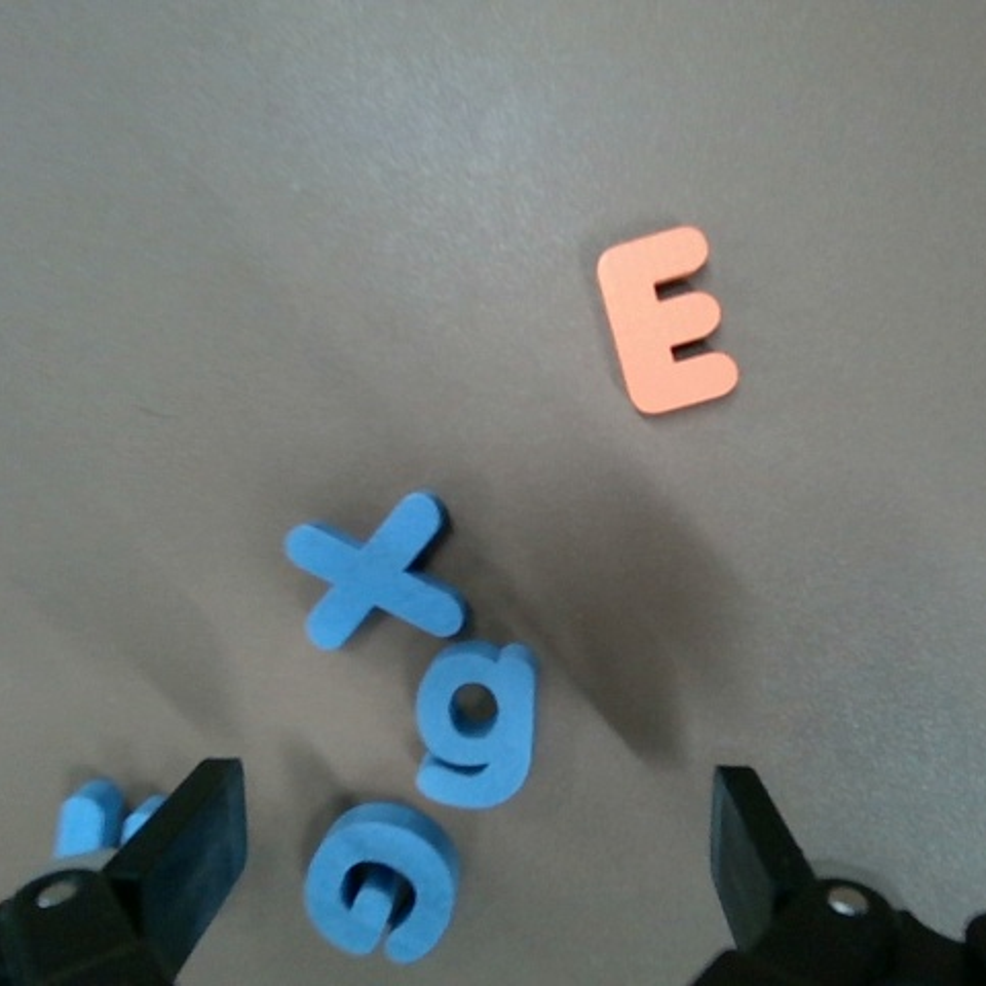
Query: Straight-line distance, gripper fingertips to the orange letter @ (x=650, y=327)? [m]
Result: Something like 0.101 metres.
